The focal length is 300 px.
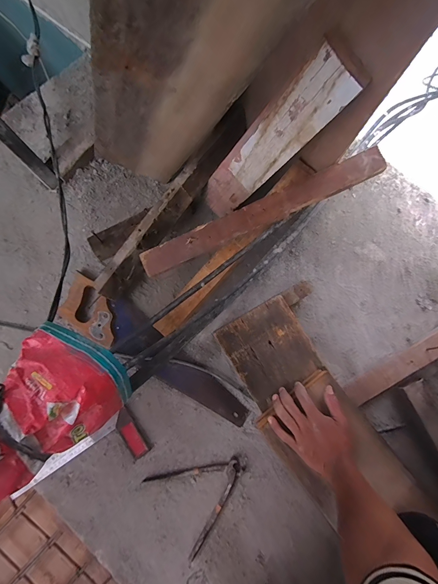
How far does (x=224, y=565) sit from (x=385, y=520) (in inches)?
18.42

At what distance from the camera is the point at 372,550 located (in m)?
0.33

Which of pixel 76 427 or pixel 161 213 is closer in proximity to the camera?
pixel 76 427

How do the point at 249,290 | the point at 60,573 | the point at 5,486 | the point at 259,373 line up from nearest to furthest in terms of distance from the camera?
the point at 5,486
the point at 259,373
the point at 249,290
the point at 60,573

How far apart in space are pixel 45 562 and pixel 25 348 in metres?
0.97

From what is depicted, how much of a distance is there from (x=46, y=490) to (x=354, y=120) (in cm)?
96.9

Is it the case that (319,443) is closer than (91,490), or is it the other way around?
(319,443)

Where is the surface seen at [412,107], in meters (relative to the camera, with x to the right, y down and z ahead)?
(0.623, -0.595, 0.969)

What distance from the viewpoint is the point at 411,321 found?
0.76 m

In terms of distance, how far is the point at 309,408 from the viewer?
58.7cm

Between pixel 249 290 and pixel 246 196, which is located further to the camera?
pixel 249 290

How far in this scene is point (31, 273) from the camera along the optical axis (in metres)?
0.76

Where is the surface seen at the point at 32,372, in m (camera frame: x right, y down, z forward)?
(-0.278, 0.119, 0.447)

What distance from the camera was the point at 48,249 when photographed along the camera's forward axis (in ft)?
2.53

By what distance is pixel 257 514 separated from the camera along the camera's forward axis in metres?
0.67

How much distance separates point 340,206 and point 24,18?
5.289 feet

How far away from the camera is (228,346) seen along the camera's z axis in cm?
66.5

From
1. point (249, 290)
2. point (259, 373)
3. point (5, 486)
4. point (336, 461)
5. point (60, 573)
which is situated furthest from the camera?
point (60, 573)

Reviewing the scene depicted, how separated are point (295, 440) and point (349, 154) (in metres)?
0.75

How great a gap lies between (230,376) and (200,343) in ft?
0.35

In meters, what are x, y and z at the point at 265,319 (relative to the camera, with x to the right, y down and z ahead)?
(0.105, 0.062, 0.675)

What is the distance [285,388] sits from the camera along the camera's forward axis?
0.66 metres

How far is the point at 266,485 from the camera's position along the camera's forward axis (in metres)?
0.69
